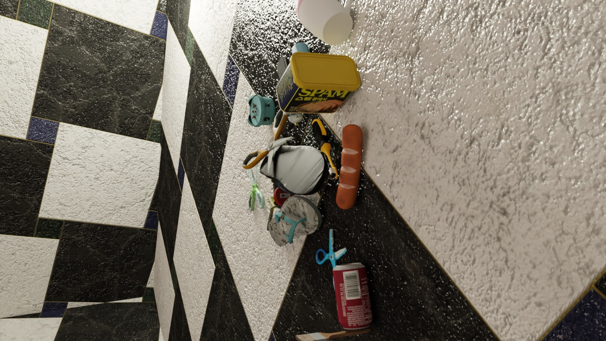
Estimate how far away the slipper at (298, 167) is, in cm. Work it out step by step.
Edge pixels: (259, 170), (327, 170)
Real size across the line of sight ~ 15.4 cm
Apparent size = 327 - 259 = 68 px
Focal length ~ 430 px
Distance = focal length * real size / apparent size = 430 * 15.4 / 68 = 97.4 cm
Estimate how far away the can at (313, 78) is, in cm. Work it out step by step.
Edge pixels: (277, 83), (361, 83)
Real size across the line of sight ~ 16.4 cm
Apparent size = 361 - 277 = 84 px
Distance = focal length * real size / apparent size = 430 * 16.4 / 84 = 84.0 cm
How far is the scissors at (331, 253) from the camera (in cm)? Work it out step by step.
Edge pixels: (333, 230), (315, 260)
Real size across the line of sight ~ 7.5 cm
Apparent size = sqrt((333 - 315)**2 + (260 - 230)**2) = 35 px
Distance = focal length * real size / apparent size = 430 * 7.5 / 35 = 92.1 cm
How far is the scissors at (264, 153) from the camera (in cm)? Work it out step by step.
Edge pixels: (287, 113), (247, 169)
Real size across the line of sight ~ 17.2 cm
Apparent size = sqrt((287 - 247)**2 + (169 - 113)**2) = 69 px
Distance = focal length * real size / apparent size = 430 * 17.2 / 69 = 107.2 cm
